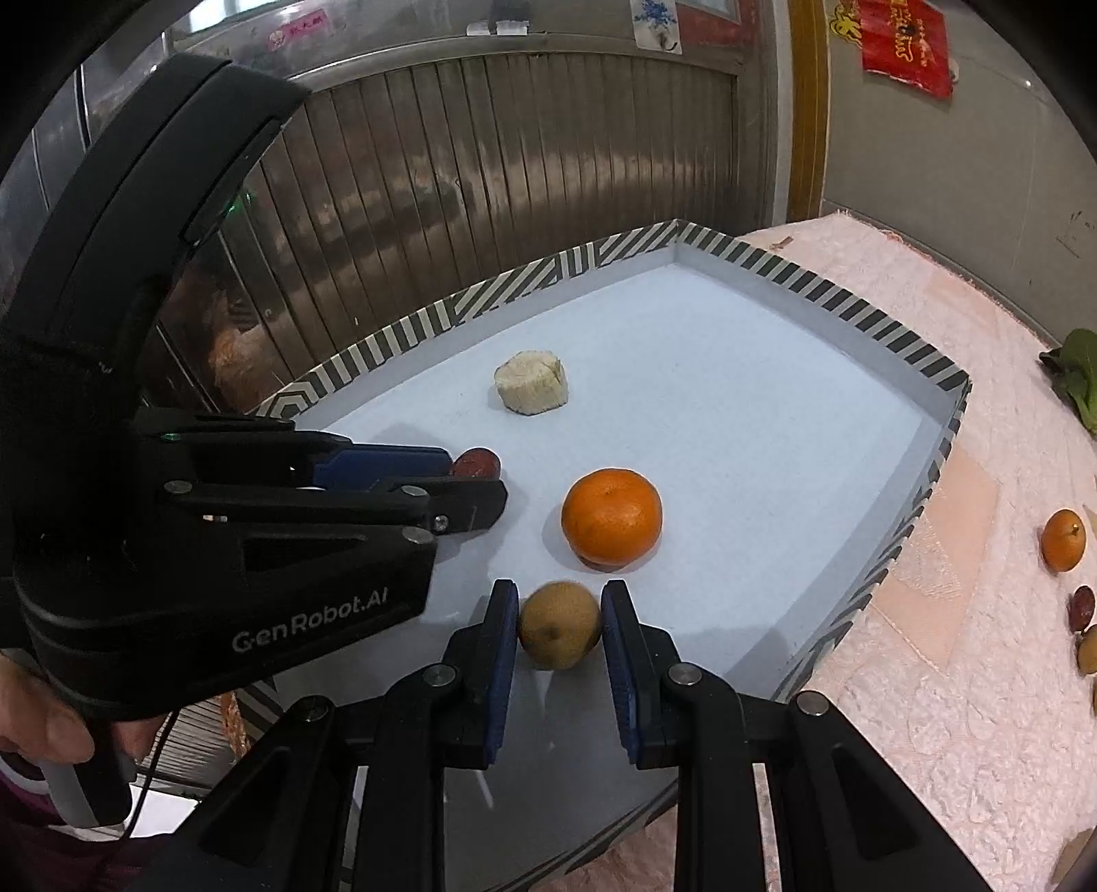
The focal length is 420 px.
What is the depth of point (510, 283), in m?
0.218
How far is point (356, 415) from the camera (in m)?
0.209
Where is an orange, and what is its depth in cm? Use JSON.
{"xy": [611, 518], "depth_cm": 12.5}
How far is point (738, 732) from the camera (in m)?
0.057
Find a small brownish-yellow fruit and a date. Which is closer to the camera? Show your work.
Small brownish-yellow fruit: pixel (560, 624), depth ≈ 10.8 cm
Date: pixel (478, 463), depth ≈ 15.6 cm
Comparison: 10.8 < 15.6
Answer: small brownish-yellow fruit
